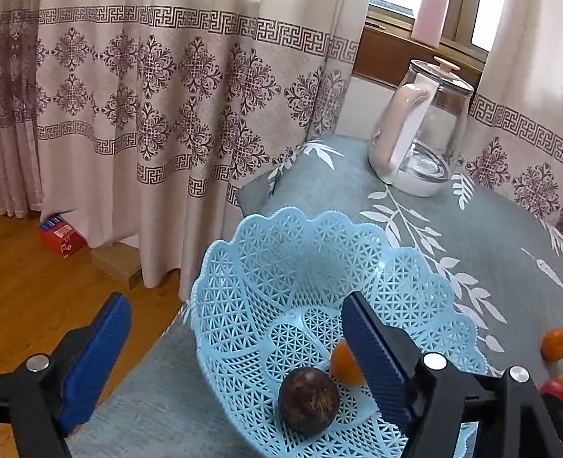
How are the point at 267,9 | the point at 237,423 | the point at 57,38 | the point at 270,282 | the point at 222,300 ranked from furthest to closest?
the point at 57,38, the point at 267,9, the point at 270,282, the point at 222,300, the point at 237,423

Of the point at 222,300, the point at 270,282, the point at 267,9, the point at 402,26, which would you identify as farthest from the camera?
the point at 402,26

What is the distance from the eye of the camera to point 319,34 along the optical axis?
541 mm

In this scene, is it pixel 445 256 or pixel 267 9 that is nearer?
pixel 445 256

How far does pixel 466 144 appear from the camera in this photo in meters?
0.571

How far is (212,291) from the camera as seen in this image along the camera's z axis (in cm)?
18.8

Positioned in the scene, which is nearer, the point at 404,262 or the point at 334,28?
the point at 404,262

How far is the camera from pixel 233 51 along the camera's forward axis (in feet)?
2.022

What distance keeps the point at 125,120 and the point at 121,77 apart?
135 mm

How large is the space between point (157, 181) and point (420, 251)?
2.178 feet

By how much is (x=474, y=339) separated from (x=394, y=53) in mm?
583

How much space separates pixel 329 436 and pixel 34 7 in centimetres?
131.3

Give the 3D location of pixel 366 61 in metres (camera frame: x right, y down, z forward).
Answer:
(0.190, -0.346, 0.603)

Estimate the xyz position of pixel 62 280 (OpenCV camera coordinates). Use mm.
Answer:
(-783, 200, 968)

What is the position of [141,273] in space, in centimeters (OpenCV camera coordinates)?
(-49.0, 16.3, 105.5)

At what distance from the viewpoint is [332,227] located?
10.70 inches

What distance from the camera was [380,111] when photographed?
66.0 cm

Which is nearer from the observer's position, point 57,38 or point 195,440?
point 195,440

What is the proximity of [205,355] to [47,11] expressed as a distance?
1.065m

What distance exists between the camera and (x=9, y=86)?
772mm

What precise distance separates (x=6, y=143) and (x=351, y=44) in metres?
1.241

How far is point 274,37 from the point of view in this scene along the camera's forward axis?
1.861 feet

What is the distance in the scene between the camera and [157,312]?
3.252ft
